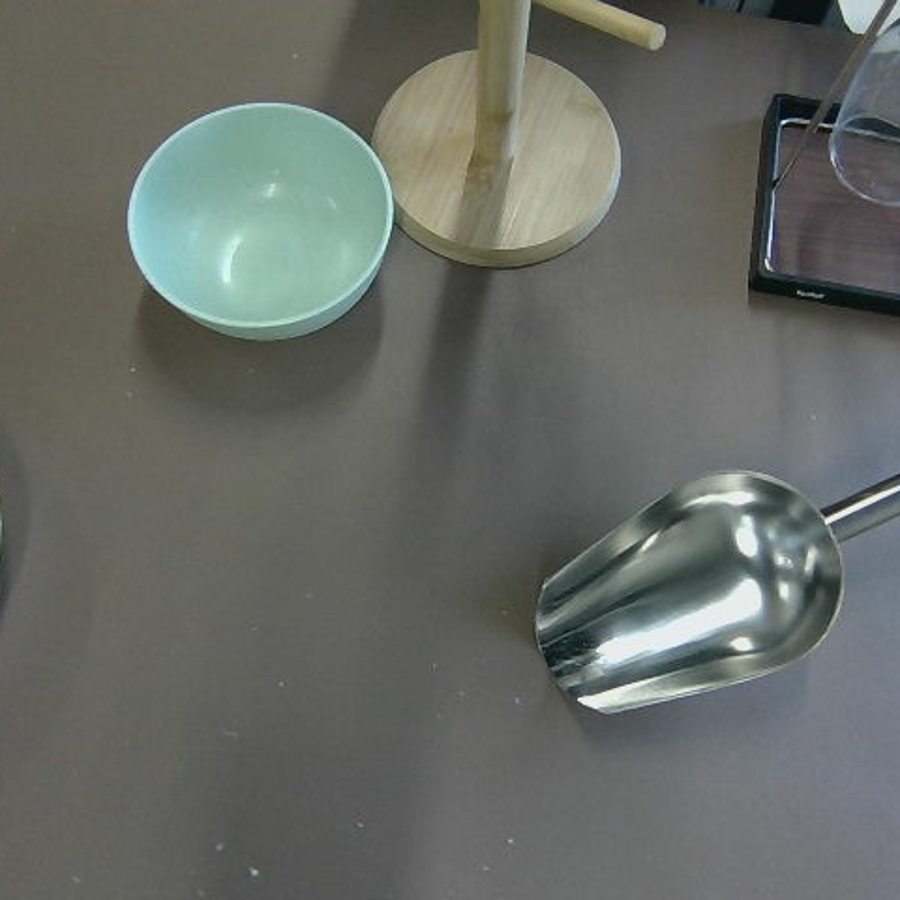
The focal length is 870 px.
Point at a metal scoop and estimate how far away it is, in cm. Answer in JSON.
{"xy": [713, 589], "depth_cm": 42.2}
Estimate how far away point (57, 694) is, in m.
0.417
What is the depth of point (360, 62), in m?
0.550
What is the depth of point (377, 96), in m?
0.542
